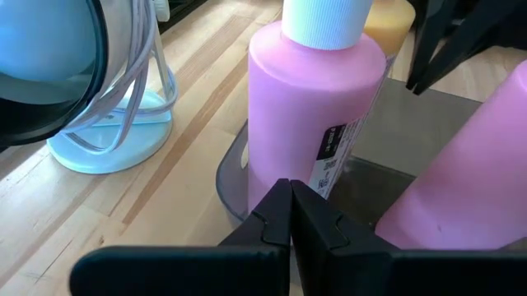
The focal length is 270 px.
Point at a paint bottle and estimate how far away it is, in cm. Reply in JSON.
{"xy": [317, 62], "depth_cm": 8.5}
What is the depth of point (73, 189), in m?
0.206
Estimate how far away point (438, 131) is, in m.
0.273
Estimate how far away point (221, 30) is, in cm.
38.1
